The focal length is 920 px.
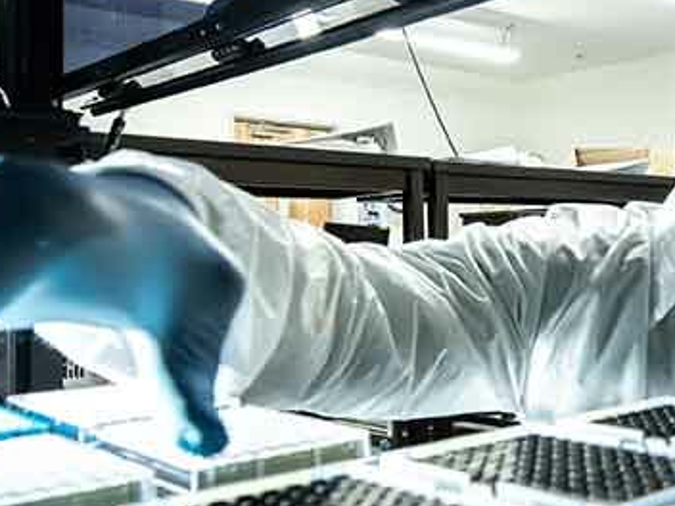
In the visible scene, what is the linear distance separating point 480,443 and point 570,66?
927 centimetres

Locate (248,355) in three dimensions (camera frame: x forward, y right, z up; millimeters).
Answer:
(1037, -92, -115)

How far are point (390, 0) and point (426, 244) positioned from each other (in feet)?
1.19

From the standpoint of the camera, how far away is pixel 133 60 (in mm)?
1982

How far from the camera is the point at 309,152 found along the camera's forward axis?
5.67 feet

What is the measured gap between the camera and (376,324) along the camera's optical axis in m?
1.25

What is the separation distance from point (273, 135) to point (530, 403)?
6.55m

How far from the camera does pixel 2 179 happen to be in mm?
543

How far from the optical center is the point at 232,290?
2.06 ft

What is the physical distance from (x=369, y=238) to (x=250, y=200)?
52.4 inches

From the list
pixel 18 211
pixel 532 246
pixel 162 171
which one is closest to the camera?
pixel 18 211

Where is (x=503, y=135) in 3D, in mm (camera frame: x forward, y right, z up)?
(10737, 1977, 1373)

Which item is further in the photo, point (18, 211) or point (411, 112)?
point (411, 112)

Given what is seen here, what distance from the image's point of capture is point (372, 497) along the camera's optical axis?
648 millimetres

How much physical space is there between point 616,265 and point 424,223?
20.8 inches

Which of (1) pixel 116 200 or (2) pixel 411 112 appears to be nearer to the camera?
(1) pixel 116 200

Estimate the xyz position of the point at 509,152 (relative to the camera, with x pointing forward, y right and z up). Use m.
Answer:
(2.70, 0.51, 0.30)

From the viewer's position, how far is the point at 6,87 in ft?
5.51

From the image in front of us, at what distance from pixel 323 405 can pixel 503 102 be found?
974cm

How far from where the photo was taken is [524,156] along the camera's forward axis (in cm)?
265

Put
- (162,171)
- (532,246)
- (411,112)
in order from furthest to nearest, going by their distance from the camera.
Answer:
(411,112)
(532,246)
(162,171)

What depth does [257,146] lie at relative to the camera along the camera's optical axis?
1643mm
